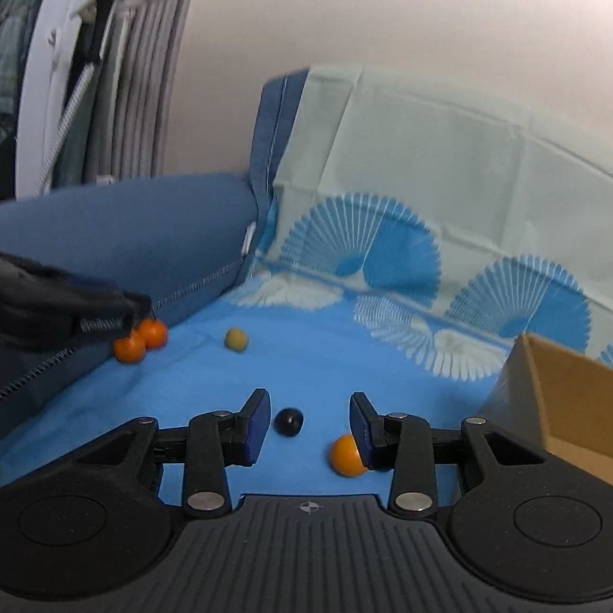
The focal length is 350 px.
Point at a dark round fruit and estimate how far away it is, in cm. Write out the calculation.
Location: (287, 421)
Edge pixels: (282, 435), (295, 407)
Size in the image = sqrt((295 - 282)^2 + (435 - 407)^2) = 31 px
True size: about 3.0 cm
Distance = focal length * true size / size in the image = 350 * 3.0 / 31 = 33.9 cm
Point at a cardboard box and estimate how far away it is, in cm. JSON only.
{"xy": [598, 406], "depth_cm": 28.6}
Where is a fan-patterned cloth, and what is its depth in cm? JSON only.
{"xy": [315, 367], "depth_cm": 42.6}
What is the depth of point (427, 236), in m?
0.542
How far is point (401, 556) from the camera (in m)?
0.044
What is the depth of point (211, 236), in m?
0.486
